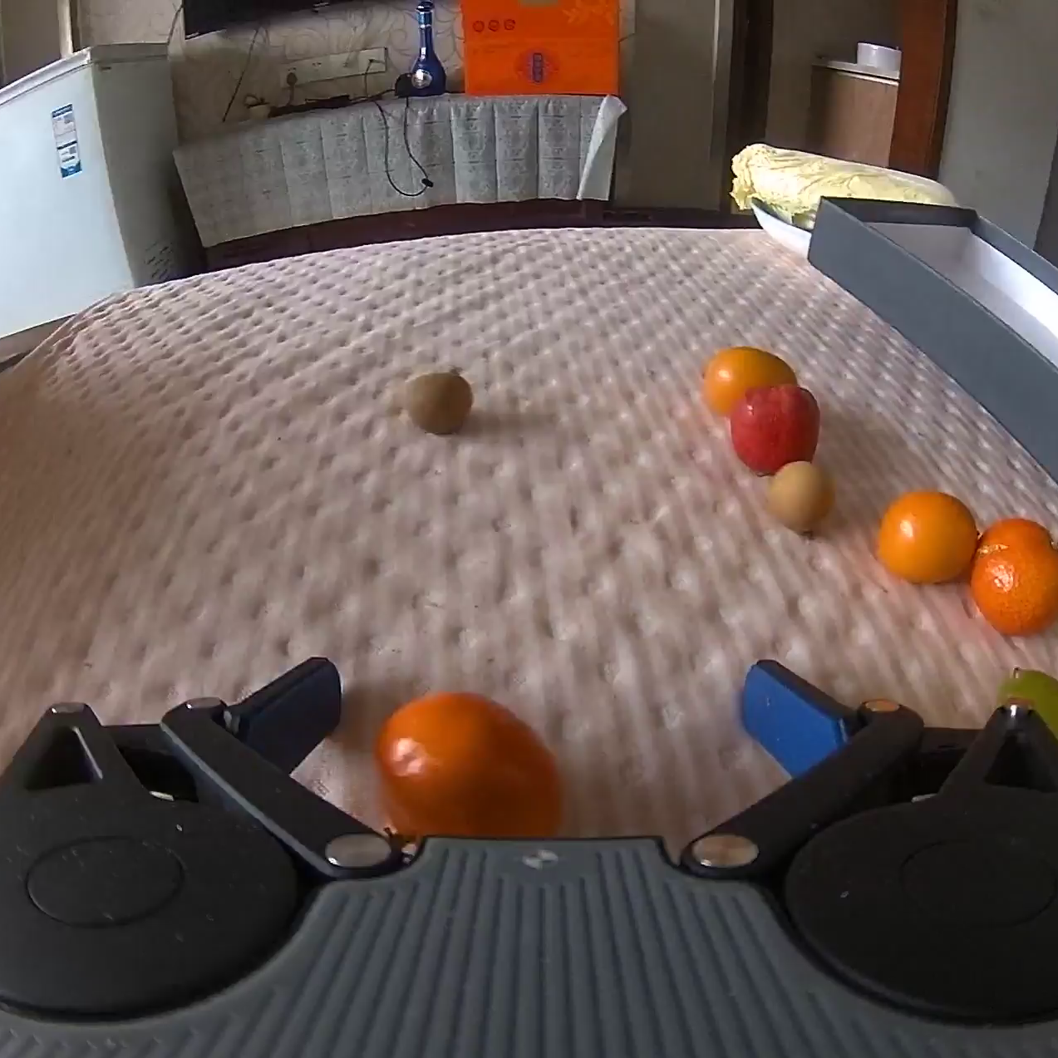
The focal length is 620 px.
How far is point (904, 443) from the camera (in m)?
0.240
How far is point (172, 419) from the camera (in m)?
0.255
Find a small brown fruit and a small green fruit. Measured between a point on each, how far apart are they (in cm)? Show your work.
Small brown fruit: pixel (440, 399), depth: about 23.1 cm
Small green fruit: pixel (1050, 699), depth: about 11.9 cm
Offset in the image plane: about 19.8 cm
Depth offset = 23.1 - 11.9 = 11.2 cm
Straight-line distance = sqrt(offset in the image plane^2 + depth offset^2) = sqrt(19.8^2 + 11.2^2) = 22.7 cm
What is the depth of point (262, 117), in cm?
153.6
